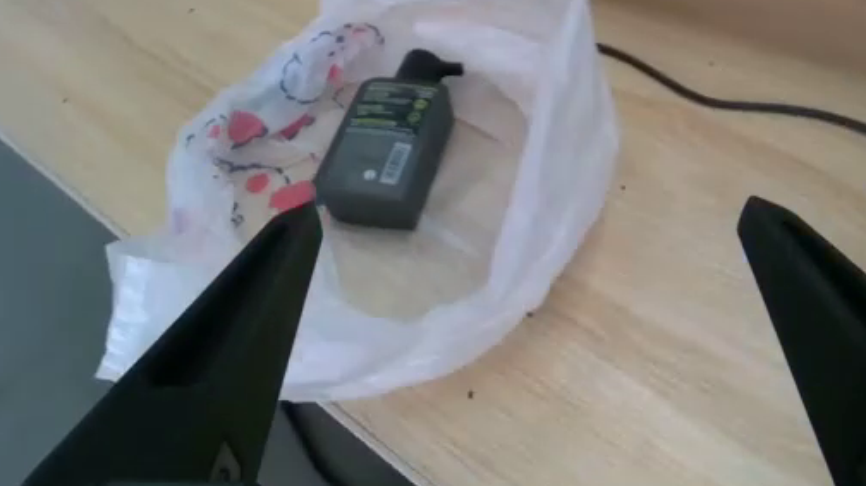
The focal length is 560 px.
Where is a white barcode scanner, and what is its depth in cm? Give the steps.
Position in the image: (378, 170)
Opposite edges: (343, 120), (441, 157)
Size in pixels = sqrt((441 - 343)^2 + (157 - 120)^2) = 105 px
Real size: about 6.9 cm
Depth = focal length * real size / size in pixels = 560 * 6.9 / 105 = 36.8 cm
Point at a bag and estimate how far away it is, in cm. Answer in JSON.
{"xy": [423, 292], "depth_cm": 32.5}
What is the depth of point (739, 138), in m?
0.373
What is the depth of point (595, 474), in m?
0.260
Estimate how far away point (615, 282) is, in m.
0.320
